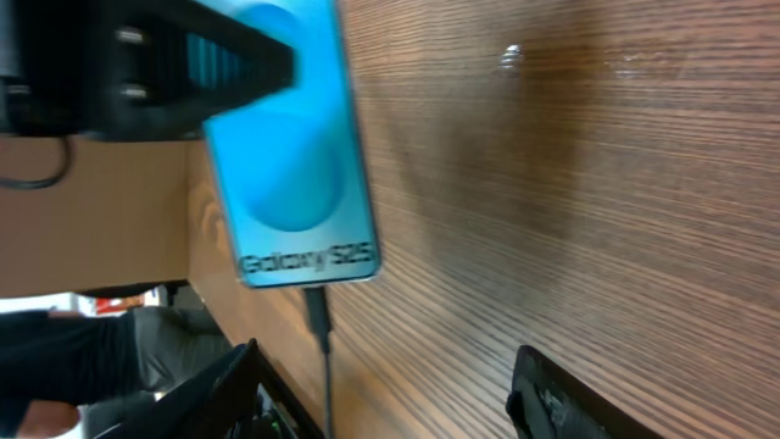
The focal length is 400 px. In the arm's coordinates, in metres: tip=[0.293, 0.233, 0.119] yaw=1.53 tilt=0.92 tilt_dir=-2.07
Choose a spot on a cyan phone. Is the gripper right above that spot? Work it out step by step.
Cyan phone: at (285, 140)
Spot straight below the gripper: (608, 283)
Gap right in the picture ≈ -0.087 m
Gap up in the picture ≈ 0.063 m
Picture right, in the arm's axes = (cos(yaw), sin(yaw)) = (cos(1.53), sin(1.53)) = (0.041, 0.999)
Picture up, in the arm's axes = (-sin(yaw), cos(yaw)) = (-0.999, 0.041)
Move = gap right × picture right + gap up × picture up = -0.087 × (0.041, 0.999) + 0.063 × (-0.999, 0.041) = (-0.067, -0.084) m
New position = tip + move = (0.293, 0.233) + (-0.067, -0.084) = (0.226, 0.149) m
Distance to move = √((-0.067)² + (-0.084)²) = 0.107 m
Lined up (within 0.02 m)? 0.107 ≥ 0.02, so no
